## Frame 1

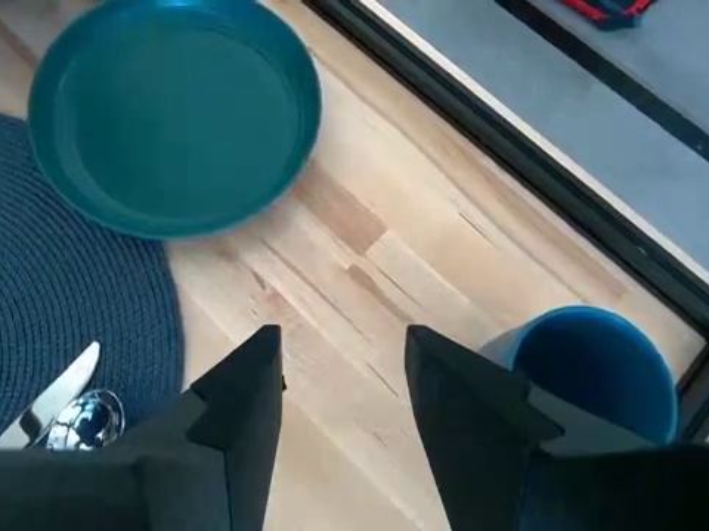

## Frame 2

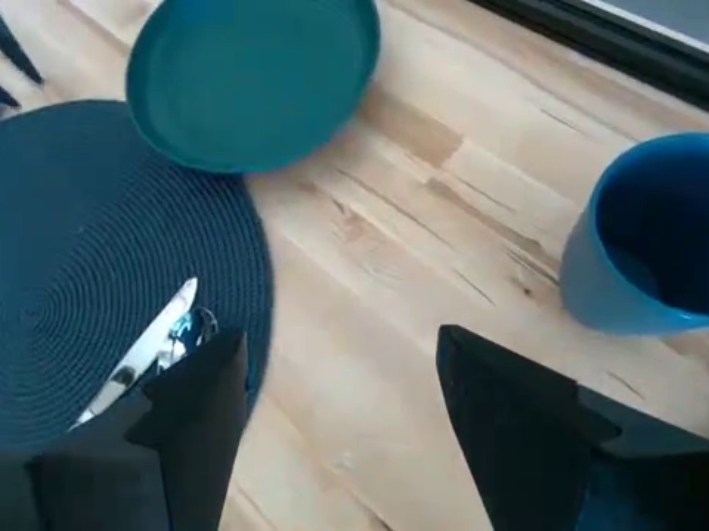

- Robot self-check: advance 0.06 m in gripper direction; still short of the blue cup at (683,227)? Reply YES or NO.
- YES
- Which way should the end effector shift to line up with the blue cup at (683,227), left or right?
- Right
